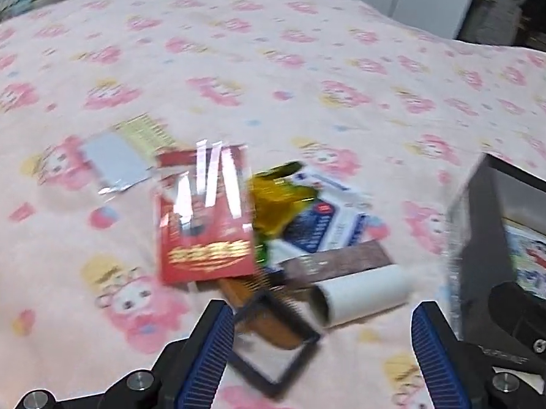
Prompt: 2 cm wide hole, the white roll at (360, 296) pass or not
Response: Nope.

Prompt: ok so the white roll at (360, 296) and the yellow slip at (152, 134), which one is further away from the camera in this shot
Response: Looks like the yellow slip.

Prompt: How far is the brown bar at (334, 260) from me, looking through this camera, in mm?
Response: It's about 370 mm away.

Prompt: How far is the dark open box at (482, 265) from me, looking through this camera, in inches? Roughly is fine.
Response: It's 14 in away.

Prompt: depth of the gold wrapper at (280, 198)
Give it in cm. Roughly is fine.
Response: Roughly 37 cm.

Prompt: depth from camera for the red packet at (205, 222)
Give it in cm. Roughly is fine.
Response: Looks like 34 cm.

